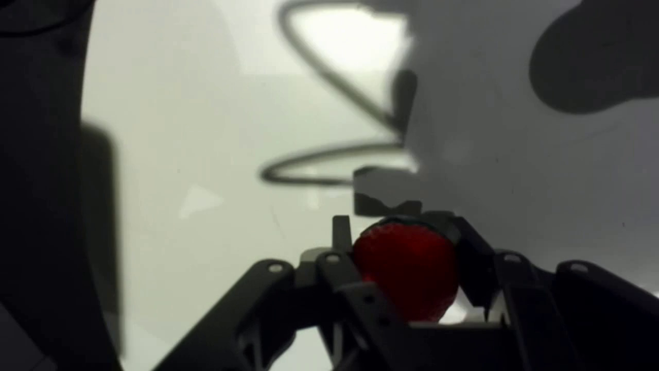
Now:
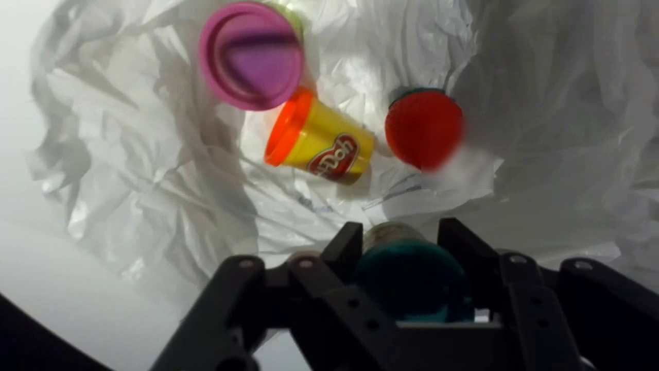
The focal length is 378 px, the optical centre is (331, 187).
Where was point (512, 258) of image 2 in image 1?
on the gripper
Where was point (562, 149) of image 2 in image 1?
out of view
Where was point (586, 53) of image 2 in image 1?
out of view
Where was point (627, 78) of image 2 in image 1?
out of view
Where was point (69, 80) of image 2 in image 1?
out of view
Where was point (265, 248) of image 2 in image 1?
out of view
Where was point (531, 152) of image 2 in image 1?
out of view
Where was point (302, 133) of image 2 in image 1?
out of view
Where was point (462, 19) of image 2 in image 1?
out of view
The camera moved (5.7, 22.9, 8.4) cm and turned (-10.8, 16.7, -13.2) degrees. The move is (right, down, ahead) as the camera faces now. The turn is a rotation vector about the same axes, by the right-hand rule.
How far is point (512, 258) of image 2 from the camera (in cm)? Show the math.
In image 1: it moves with the camera, so can't triangulate
Estimated depth ≈ 12.4 cm
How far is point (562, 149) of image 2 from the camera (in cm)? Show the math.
In image 1: out of view, so can't triangulate
Estimated depth ≈ 24.5 cm
